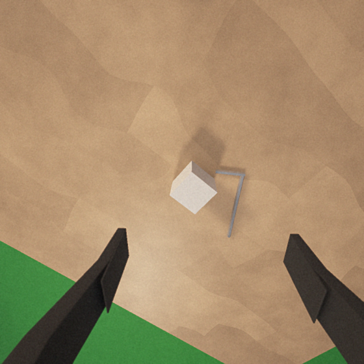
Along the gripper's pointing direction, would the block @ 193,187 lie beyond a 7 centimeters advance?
yes

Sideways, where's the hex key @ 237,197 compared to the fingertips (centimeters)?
4.2 centimeters right or so.

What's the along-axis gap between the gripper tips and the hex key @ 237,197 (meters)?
0.121 meters or so.

